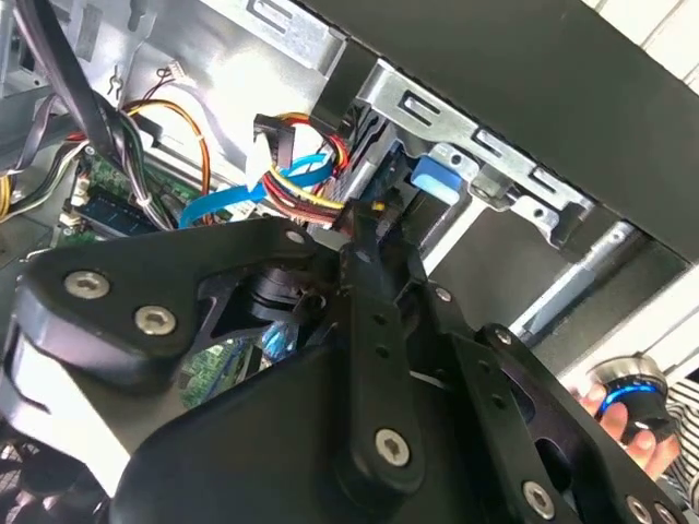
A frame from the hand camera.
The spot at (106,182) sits 12.0 inches from the camera.
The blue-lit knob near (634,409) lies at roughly 14.2 inches from the camera.
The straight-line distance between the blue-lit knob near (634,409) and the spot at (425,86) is 14.6 inches.
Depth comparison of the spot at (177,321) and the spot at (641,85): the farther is the spot at (641,85).
